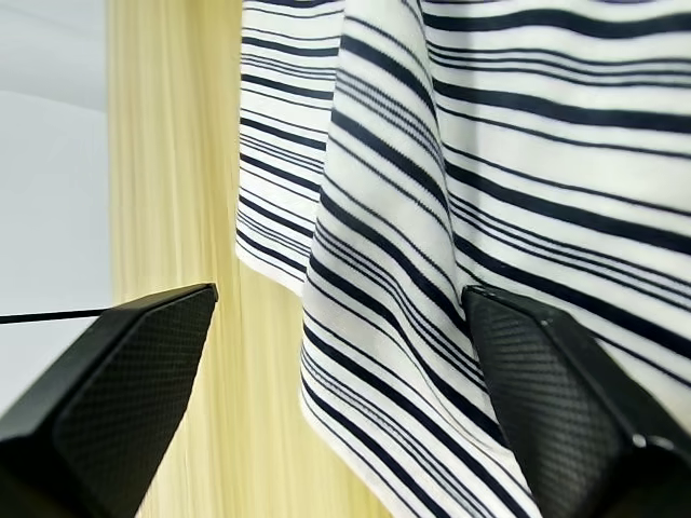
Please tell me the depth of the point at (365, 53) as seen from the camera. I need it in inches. About 3.7 inches from the camera.
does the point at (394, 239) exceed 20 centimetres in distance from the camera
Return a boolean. False
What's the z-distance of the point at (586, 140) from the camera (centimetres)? About 8.1 centimetres from the camera.
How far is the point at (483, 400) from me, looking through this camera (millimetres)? Roughly 93 millimetres.
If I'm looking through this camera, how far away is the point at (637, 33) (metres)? 0.075 metres.
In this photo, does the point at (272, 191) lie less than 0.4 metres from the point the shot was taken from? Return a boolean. True
